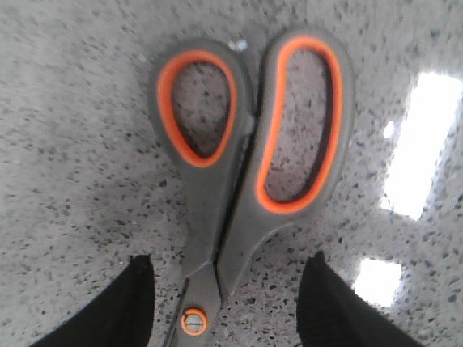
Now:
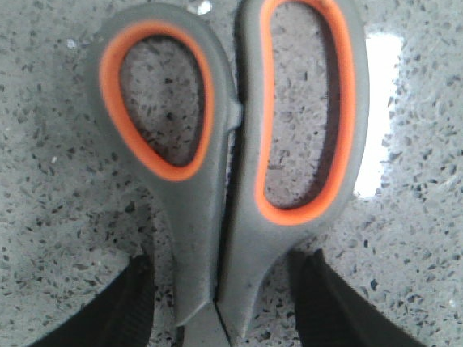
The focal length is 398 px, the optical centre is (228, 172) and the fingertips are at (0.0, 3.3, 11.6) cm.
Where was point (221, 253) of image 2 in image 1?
[224, 227]
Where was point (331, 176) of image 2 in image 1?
[316, 181]
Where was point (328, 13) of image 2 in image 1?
[330, 60]
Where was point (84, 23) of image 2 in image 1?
[154, 45]
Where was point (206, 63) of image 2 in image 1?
[234, 84]
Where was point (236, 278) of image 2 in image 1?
[232, 247]
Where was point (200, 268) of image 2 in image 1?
[206, 235]
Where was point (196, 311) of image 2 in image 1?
[199, 268]
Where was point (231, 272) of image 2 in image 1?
[229, 241]
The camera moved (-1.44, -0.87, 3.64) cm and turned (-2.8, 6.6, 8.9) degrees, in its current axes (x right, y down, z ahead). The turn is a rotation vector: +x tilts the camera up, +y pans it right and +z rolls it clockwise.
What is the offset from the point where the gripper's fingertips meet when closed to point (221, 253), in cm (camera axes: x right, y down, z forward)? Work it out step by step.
In image 1: (224, 227)
Lens distortion: small
Without the rotation = (224, 227) rotated by (2.8, -6.6, -8.9) degrees = (185, 211)
Shift in y = 211 − 253 = -42 px
Pixels from centre = 211 − 172 = 39 px
Depth = (focal length × move down − pixels from centre × move ahead) ÷ shift = (398 × (-0.87) − 39 × 3.64) ÷ (-42) = (-346.26 − 141.96) ÷ (-42) = -488.22 ÷ (-42) = 11.6 cm
Right of the camera = (x − centre x) × depth ÷ focal length = (221 − 228) × 11.6 ÷ 398 = -0.2 cm
Down from the camera = (y − centre y) × depth ÷ focal length = (253 − 172) × 11.6 ÷ 398 = 2.4 cm
From the fingertips = (right, down, depth) − fingertips = (-0.2, 2.4, 11.6) − (0.0, 3.3, 11.6) = (-0.2, -0.9, 0.0) cm
Between the fingers? yes
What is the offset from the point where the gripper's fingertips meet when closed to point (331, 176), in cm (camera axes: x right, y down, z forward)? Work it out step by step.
In image 1: (316, 181)
Lens distortion: small
Without the rotation = (316, 181) rotated by (2.8, -6.6, -8.9) degrees = (268, 152)
Shift in x = 268 − 331 = -63 px
Pixels from centre = 268 − 228 = 40 px
Depth = (focal length × move right − pixels from centre × move ahead) ÷ shift = (398 × (-1.44) − 40 × 3.64) ÷ (-63) = (-573.12 − 145.6) ÷ (-63) = -718.72 ÷ (-63) = 11.4 cm
Right of the camera = (x − centre x) × depth ÷ focal length = (331 − 228) × 11.4 ÷ 398 = 3.0 cm
Down from the camera = (y − centre y) × depth ÷ focal length = (176 − 172) × 11.4 ÷ 398 = 0.1 cm
From the fingertips = (right, down, depth) − fingertips = (3.0, 0.1, 11.4) − (0.0, 3.3, 11.6) = (3.0, -3.2, -0.2) cm
Between the fingers? no
